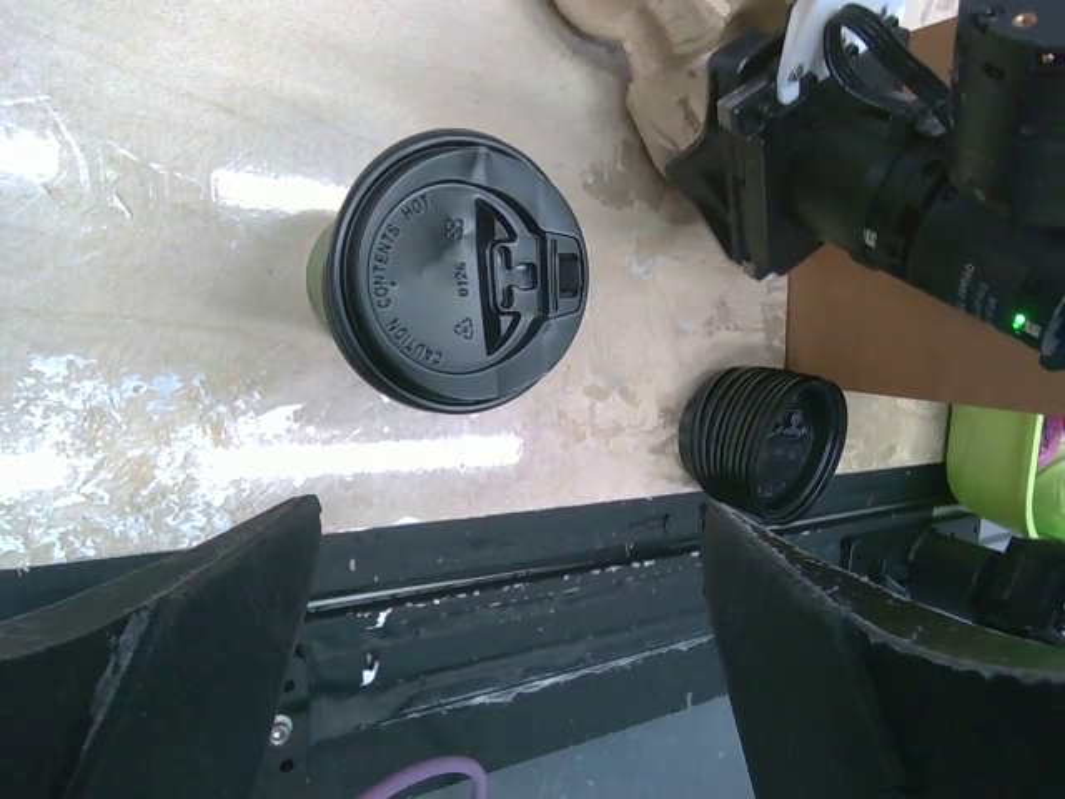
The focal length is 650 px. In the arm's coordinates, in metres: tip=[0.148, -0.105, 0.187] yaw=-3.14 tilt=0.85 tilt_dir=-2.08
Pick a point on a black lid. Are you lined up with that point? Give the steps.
Black lid: pixel (453, 267)
Going straight down, the gripper lands at: (333, 411)
Gap right in the image ≈ 0.013 m
Gap up in the image ≈ 0.059 m
Image right, in the arm's axes = (cos(yaw), sin(yaw)) = (cos(-3.14), sin(-3.14)) = (-1.000, -0.002)
Image up, in the arm's axes = (-sin(yaw), cos(yaw)) = (0.002, -1.000)
Move = gap right × image right + gap up × image up = 0.013 × (-1.000, -0.002) + 0.059 × (0.002, -1.000) = (-0.013, -0.059) m
Target = tip + move = (0.148, -0.105) + (-0.013, -0.059) = (0.135, -0.164) m
Distance to move = √((-0.013)² + (-0.059)²) = 0.060 m
Lined up (within 0.02 m)? 0.060 ≥ 0.02, so no
